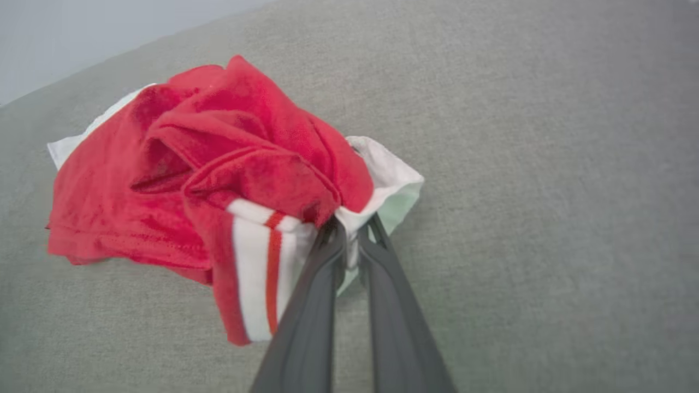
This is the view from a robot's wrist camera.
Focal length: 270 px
Of the point at (555, 166) and the point at (615, 315), the one sitting further away is the point at (555, 166).
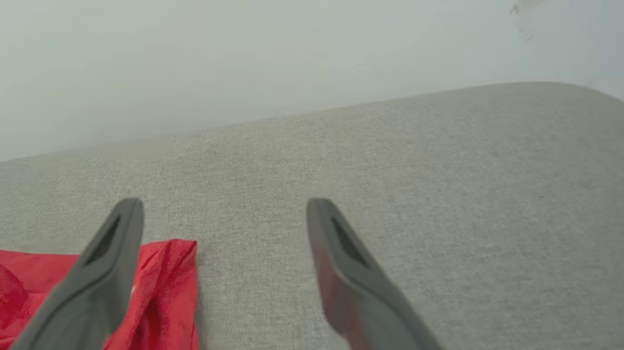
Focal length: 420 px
Of the point at (610, 243) and the point at (309, 314), the one sitting further away is the point at (610, 243).
